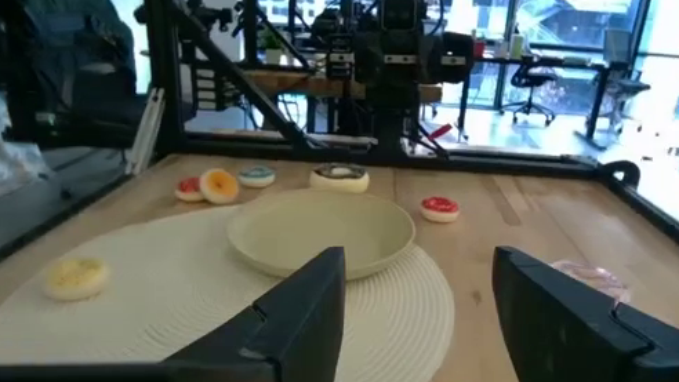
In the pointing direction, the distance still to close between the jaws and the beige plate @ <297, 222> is 38.3 cm.
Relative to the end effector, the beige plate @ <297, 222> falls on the left.
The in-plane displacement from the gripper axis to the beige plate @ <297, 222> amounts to 11.4 cm to the left and 15.4 cm down.
